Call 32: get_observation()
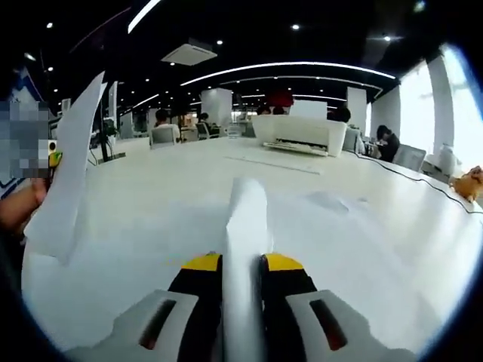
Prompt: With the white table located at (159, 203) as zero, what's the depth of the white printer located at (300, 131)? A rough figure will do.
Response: 41 cm

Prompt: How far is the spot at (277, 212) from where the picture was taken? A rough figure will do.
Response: 20 cm

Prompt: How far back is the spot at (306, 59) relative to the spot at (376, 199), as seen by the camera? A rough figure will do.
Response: 248 cm

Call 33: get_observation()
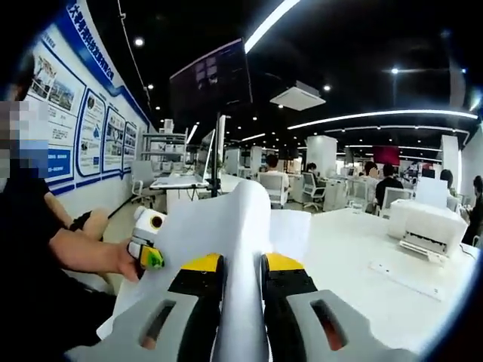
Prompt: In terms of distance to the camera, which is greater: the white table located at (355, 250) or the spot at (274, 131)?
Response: The spot at (274, 131)

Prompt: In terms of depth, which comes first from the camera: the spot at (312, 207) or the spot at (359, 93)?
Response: The spot at (359, 93)

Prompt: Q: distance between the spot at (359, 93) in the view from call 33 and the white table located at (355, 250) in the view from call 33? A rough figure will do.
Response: 358 cm

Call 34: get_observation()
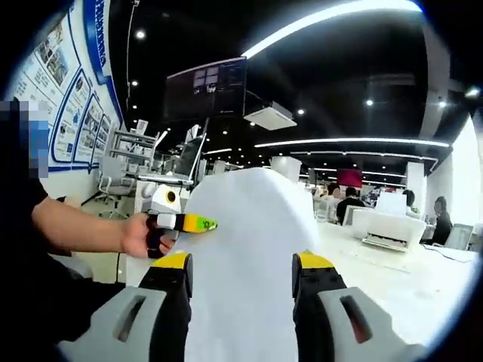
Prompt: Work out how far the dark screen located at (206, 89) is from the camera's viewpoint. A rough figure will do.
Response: 76 cm

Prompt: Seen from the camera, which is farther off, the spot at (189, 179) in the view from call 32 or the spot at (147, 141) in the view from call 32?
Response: The spot at (147, 141) in the view from call 32

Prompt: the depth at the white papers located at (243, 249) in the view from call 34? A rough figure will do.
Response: 20 cm

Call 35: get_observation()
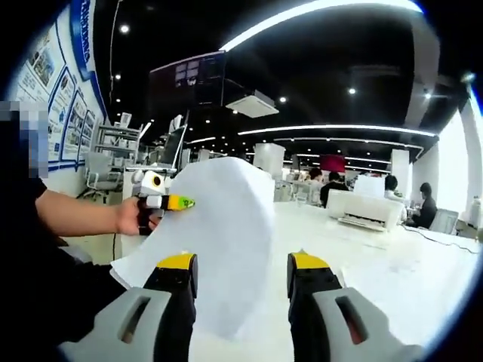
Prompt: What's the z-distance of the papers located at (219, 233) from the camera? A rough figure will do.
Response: 23 cm

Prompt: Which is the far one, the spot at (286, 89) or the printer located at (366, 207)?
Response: The spot at (286, 89)

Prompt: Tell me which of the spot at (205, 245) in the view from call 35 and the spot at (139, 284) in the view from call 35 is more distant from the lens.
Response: The spot at (205, 245) in the view from call 35

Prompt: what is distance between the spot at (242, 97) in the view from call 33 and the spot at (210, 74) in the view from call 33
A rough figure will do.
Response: 25 cm

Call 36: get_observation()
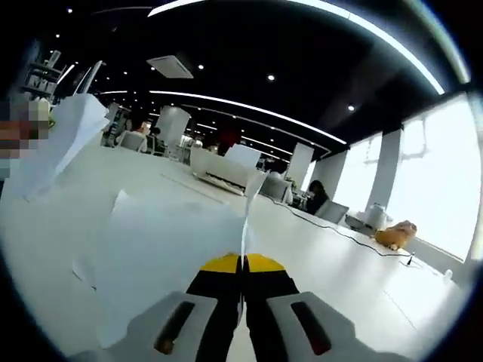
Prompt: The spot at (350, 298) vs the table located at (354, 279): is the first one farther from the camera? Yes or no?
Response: No

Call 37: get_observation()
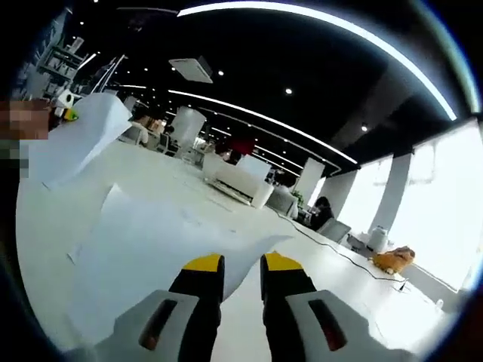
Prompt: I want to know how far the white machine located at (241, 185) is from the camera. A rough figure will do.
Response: 87 cm

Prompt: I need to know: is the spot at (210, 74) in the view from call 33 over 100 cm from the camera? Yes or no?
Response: No

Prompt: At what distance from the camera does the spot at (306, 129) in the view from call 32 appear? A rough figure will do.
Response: 60 cm

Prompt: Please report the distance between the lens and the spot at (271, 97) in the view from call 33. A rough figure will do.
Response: 324 cm

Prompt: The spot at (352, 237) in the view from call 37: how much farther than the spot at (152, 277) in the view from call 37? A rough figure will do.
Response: 196 cm

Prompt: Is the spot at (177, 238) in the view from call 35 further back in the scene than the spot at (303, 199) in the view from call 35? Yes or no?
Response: No

